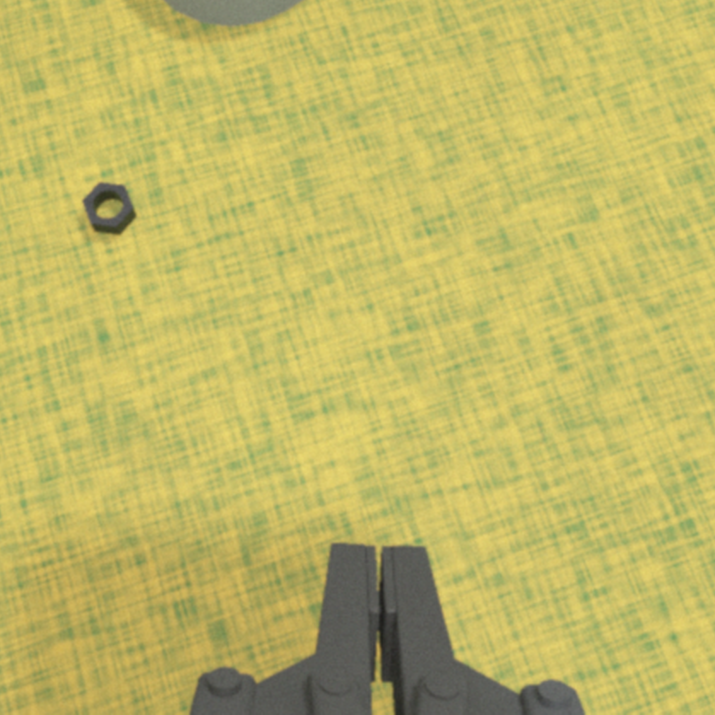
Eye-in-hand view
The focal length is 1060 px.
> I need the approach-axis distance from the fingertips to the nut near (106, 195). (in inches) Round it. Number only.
5
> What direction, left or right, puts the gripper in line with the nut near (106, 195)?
left
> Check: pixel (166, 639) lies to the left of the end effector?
Yes
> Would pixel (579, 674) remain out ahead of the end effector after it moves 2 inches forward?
Yes
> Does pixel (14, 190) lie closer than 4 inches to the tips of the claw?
No
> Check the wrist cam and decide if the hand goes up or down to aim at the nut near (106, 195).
up
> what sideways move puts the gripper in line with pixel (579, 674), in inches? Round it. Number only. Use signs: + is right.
2
